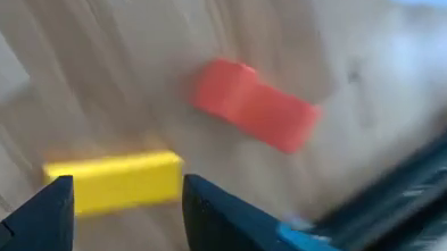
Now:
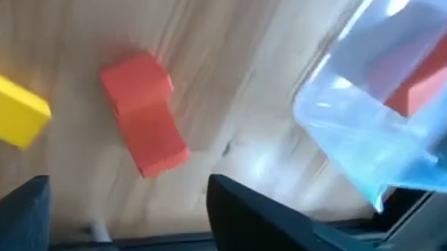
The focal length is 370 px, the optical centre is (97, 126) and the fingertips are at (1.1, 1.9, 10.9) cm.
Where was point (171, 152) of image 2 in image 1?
[299, 118]
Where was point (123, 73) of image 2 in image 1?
[208, 89]
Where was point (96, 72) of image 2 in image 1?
[187, 104]
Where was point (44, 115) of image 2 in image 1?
[176, 161]
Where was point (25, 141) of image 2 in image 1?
[177, 190]
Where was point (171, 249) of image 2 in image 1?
[377, 196]
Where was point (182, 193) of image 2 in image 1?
[344, 140]
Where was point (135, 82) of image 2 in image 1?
[223, 88]
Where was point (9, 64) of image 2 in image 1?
[124, 143]
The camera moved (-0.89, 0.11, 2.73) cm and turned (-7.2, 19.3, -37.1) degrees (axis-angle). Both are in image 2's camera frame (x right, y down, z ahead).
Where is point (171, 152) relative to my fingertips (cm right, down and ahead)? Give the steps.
Same point in image 1: (299, 118)
Lens distortion: small
With the camera's turn undone = (299, 118) rotated by (7.2, -19.3, 37.1) degrees = (147, 151)
Shift in x = 147 - 171 = -24 px
Pixels from centre = 147 - 97 = 50 px
Depth = (focal length · move right - pixels from centre · move ahead) / shift = (370 · (-0.89) - 50 · 2.73) / (-24) = (-329.3 - 136.5) / (-24) = -465.8 / (-24) = 19.4 cm
Right of the camera = (x - centre x) · depth / focal length = (171 - 97) · 19.4 / 370 = 3.9 cm
Down from the camera = (y - centre y) · depth / focal length = (152 - 126) · 19.4 / 370 = 1.4 cm
Offset = (right, down, depth) - fingertips = (3.9, 1.4, 19.4) - (1.1, 1.9, 10.9) = (2.8, -0.5, 8.5) cm
Between the fingers? no
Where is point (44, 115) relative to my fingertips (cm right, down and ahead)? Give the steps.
Same point in image 1: (176, 161)
Lens distortion: small
With the camera's turn undone = (176, 161) rotated by (7.2, -19.3, 37.1) degrees = (36, 118)
Shift in x = 36 - 44 = -8 px, too small to triangulate
Depth ≈ 18.5 cm
Right of the camera = (x - centre x) · depth / focal length = (44 - 97) · 18.5 / 370 = -2.6 cm
Down from the camera = (y - centre y) · depth / focal length = (115 - 126) · 18.5 / 370 = -0.6 cm
Offset = (right, down, depth) - fingertips = (-2.6, -0.6, 18.5) - (1.1, 1.9, 10.9) = (-3.7, -2.5, 7.6) cm
Between the fingers? no
